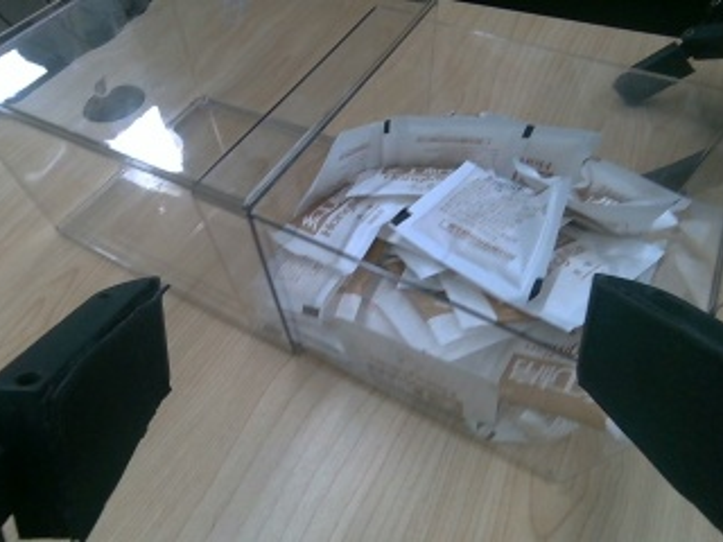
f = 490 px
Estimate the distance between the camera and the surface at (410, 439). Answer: Roughly 22.2 cm
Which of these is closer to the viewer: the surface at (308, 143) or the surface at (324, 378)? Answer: The surface at (308, 143)
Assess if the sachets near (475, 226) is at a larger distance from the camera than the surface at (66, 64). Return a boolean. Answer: False
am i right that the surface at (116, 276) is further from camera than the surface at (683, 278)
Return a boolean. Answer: True
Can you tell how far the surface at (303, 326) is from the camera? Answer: Roughly 22.0 cm
